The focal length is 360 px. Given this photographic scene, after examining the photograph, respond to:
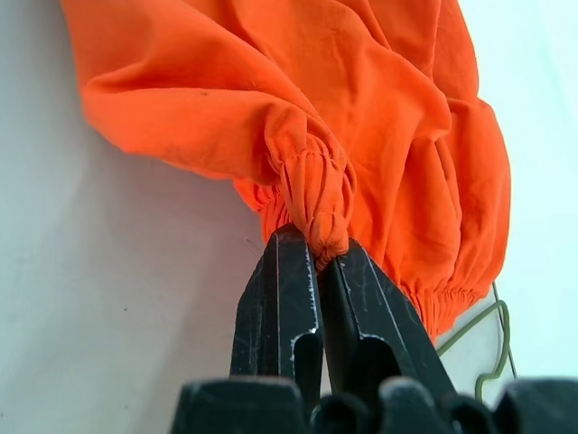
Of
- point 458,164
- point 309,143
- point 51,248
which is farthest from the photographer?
point 458,164

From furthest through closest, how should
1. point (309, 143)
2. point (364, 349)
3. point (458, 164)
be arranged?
point (458, 164)
point (309, 143)
point (364, 349)

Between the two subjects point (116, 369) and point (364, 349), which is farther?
point (116, 369)

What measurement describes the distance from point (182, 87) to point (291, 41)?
0.056m

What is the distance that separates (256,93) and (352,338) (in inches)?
2.53

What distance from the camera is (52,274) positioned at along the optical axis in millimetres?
123

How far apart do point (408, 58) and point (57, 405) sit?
0.654 feet

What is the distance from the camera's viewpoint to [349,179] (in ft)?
0.302

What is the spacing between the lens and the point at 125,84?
0.331 feet

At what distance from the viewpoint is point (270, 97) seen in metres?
0.091

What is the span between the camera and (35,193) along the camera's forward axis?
0.125 metres

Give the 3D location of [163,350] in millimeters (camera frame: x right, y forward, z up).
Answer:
(-48, 139, -53)

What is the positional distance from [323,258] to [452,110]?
149mm

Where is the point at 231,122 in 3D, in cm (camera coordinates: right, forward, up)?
(-1.3, 9.0, 2.4)

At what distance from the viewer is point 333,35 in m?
0.141

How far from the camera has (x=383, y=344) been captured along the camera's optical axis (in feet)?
0.194

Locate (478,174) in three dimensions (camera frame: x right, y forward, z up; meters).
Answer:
(0.093, 0.171, 0.020)

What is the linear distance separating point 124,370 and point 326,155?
4.29 inches

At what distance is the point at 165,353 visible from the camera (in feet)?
0.457

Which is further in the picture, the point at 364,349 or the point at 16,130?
the point at 16,130

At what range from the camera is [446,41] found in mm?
188

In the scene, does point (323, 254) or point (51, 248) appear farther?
point (51, 248)

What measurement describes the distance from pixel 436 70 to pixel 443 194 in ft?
0.261
